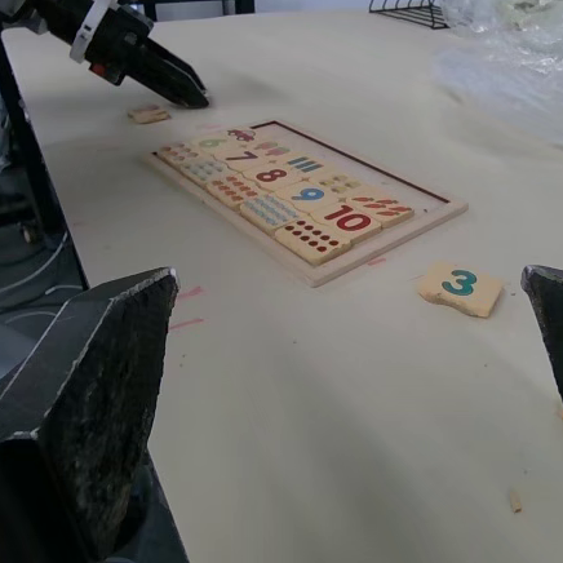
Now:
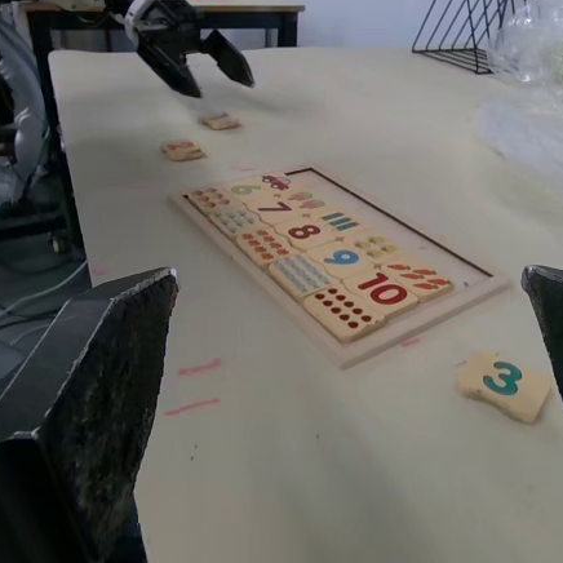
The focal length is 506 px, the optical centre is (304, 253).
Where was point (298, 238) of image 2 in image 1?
[266, 181]
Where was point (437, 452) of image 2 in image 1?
[402, 345]
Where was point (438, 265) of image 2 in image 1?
[399, 195]
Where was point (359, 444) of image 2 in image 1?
[332, 345]
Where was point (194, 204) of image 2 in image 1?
[163, 159]
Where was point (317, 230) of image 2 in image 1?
[283, 173]
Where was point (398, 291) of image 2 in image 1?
[362, 219]
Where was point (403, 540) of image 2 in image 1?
[374, 413]
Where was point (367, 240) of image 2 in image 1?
[331, 179]
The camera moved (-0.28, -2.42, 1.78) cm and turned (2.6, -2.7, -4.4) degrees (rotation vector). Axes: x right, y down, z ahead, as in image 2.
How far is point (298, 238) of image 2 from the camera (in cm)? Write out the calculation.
In image 1: (266, 181)
Lens distortion: small
Corrected for the turn = (266, 181) rotated by (-2.6, 2.7, 4.4) degrees = (295, 203)
Disparity in y = 203 - 238 = -35 px
Pixels from centre = 203 - 253 = -50 px
Depth = (focal length * move down - pixels from centre * move ahead) / disparity = (506 * (-2.42) - (-50) * 1.78) / (-35) = (-1224.52 - (-89)) / (-35) = -1135.52 / (-35) = 32.4 cm
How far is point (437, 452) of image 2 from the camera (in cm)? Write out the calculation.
In image 1: (402, 345)
Lens distortion: small
Corrected for the turn = (402, 345) rotated by (-2.6, 2.7, 4.4) degrees = (420, 378)
Disparity in y = 378 - 452 = -74 px
Pixels from centre = 378 - 253 = 125 px
Depth = (focal length * move down - pixels from centre * move ahead) / disparity = (506 * (-2.42) - 125 * 1.78) / (-74) = (-1224.52 - 222.5) / (-74) = -1447.02 / (-74) = 19.6 cm
